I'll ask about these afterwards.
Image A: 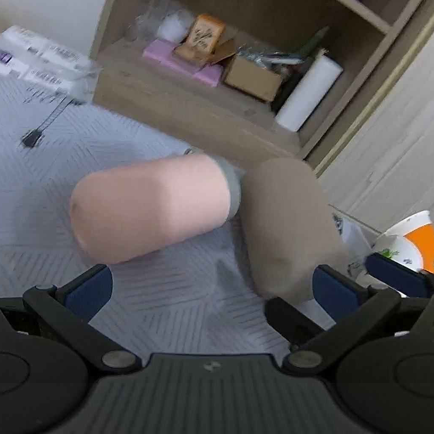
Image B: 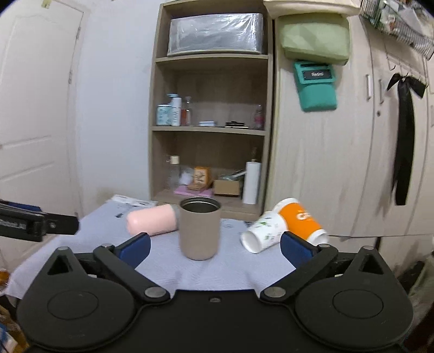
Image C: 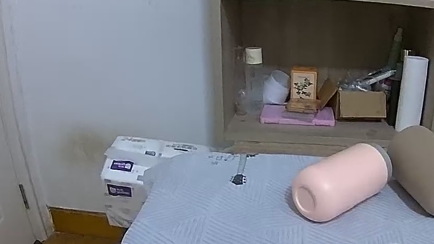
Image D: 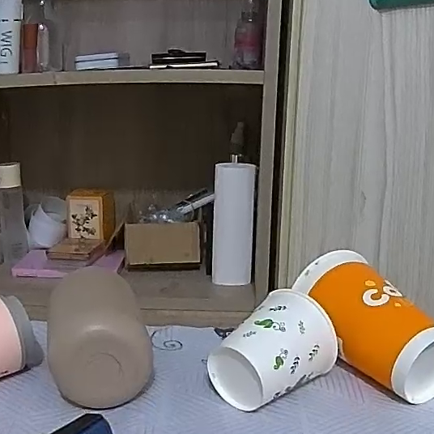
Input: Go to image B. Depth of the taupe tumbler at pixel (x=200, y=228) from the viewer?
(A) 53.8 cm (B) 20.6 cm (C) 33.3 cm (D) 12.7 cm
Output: C
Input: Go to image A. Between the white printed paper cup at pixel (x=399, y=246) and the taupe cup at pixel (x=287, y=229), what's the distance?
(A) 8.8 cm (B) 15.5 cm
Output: B
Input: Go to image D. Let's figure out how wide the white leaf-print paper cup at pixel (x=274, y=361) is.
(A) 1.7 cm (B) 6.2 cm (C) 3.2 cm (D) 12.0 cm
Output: B
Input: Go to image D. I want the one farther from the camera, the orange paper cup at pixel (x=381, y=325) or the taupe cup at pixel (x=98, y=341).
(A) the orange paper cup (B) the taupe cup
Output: A
